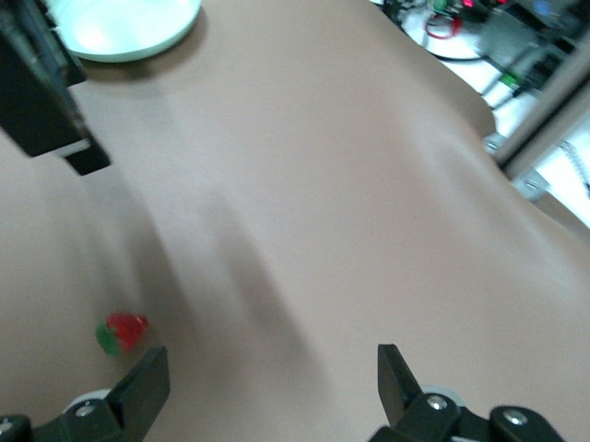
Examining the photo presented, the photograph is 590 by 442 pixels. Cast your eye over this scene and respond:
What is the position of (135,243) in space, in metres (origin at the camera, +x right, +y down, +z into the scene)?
(-0.146, 0.019, 0.320)

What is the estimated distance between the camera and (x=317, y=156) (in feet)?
1.206

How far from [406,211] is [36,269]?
337 mm

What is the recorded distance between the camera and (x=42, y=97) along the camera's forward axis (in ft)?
0.614

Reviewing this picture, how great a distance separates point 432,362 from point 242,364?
0.153 m

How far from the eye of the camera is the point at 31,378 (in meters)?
0.270

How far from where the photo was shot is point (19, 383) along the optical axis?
26.9 centimetres

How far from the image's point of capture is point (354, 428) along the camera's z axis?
0.265 metres

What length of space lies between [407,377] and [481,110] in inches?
14.79

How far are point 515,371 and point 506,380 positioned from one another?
0.012m

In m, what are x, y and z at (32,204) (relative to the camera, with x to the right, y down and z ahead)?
(-0.248, -0.017, 0.332)

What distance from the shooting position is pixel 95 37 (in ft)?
1.384

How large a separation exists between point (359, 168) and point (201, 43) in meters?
0.253

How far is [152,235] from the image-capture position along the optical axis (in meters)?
0.324

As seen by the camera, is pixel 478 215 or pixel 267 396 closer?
pixel 267 396

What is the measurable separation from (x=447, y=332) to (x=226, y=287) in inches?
7.51

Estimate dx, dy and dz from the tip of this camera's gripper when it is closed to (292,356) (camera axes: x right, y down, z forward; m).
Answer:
(0.007, 0.048, 0.122)

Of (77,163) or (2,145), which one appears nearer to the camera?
(77,163)

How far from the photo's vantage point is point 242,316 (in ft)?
0.975

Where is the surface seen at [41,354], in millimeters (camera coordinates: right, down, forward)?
(-202, 104, 278)

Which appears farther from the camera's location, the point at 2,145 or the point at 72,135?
the point at 2,145

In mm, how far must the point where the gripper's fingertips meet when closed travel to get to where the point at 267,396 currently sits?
132

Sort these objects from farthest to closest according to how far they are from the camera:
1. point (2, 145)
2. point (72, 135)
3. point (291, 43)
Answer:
point (291, 43), point (2, 145), point (72, 135)

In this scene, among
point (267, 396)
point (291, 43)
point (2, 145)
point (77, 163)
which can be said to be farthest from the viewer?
point (291, 43)

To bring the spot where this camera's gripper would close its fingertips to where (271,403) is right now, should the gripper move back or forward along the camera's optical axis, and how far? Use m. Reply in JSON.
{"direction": "forward", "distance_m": 0.107}

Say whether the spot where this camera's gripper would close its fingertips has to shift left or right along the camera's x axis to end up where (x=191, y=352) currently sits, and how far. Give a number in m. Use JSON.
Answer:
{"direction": "left", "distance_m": 0.074}

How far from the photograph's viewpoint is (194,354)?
28.3 cm
